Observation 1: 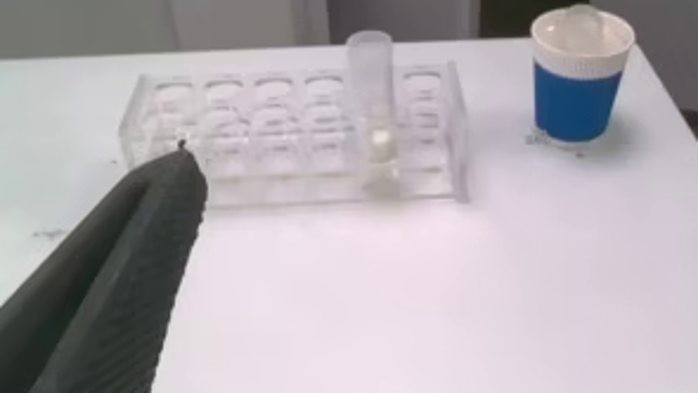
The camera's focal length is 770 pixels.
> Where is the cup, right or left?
right
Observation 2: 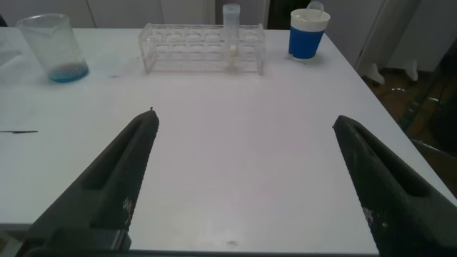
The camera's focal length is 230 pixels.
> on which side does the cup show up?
left
